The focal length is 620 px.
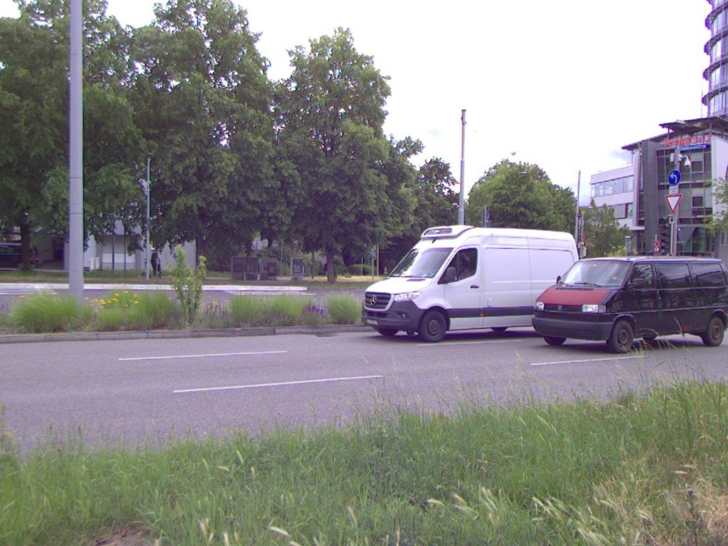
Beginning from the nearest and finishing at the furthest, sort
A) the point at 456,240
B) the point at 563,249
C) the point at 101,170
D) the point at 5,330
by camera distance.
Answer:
1. the point at 5,330
2. the point at 456,240
3. the point at 563,249
4. the point at 101,170

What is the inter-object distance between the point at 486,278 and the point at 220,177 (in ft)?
61.8

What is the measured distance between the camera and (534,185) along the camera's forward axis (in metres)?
64.6

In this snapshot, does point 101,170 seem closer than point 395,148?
Yes

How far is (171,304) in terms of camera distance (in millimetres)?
14424

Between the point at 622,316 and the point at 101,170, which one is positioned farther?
the point at 101,170

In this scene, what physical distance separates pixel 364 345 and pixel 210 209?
2185 centimetres

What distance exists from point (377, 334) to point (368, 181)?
21.0 m

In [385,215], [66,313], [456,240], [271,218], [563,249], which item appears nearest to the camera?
[66,313]

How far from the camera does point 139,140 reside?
1179 inches

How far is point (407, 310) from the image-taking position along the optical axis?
14340mm

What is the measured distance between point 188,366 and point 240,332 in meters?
4.78

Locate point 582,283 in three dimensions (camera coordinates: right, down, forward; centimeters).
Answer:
(471, 23, 1358)

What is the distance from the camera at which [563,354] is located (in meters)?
11.1

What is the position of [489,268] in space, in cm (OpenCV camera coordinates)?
(301, -9, 1500)

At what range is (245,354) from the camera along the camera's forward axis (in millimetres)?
10323

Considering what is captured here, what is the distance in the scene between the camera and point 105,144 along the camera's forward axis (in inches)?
1234

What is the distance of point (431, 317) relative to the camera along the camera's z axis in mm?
13834

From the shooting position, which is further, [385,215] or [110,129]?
[385,215]

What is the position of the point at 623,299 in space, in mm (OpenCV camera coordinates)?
(5211, 518, 12734)

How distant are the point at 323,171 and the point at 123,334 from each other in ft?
71.6

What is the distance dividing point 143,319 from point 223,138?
23258mm

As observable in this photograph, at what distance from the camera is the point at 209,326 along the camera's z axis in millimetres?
13853
